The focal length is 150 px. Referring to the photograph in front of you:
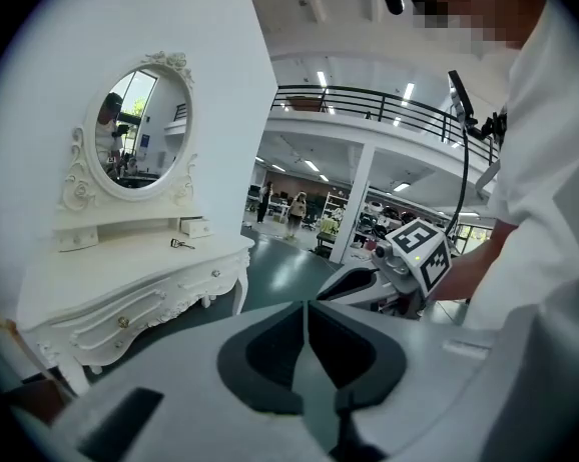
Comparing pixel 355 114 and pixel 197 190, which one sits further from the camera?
pixel 355 114

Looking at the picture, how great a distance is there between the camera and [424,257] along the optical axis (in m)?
0.14

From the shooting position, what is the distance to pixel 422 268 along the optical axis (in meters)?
0.14

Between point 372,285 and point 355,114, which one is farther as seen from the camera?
point 355,114

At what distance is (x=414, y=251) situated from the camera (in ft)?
0.50

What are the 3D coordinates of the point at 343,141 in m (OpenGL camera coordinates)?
(1.266, 2.172, -3.178)

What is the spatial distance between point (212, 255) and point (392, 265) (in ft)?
2.23

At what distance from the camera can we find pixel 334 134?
3.13m

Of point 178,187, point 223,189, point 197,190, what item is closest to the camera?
point 178,187

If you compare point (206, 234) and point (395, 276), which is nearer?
point (395, 276)

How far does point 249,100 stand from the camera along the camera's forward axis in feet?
3.43

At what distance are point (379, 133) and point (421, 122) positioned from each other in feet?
4.24

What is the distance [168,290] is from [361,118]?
4201mm

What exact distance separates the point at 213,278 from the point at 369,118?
4509mm

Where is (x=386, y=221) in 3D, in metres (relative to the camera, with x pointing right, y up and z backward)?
(2.195, 0.219, -3.043)

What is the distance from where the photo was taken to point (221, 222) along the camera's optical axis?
1.25 meters

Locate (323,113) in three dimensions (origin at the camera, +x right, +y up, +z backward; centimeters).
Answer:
(78.9, 291.7, -310.3)

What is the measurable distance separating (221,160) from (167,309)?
1.01 meters

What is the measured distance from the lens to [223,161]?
1.06 m

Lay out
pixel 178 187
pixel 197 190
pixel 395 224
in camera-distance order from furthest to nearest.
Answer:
1. pixel 395 224
2. pixel 197 190
3. pixel 178 187

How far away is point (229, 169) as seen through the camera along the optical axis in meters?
1.15

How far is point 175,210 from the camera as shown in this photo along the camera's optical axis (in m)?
0.77

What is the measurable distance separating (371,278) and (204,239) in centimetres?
81.3
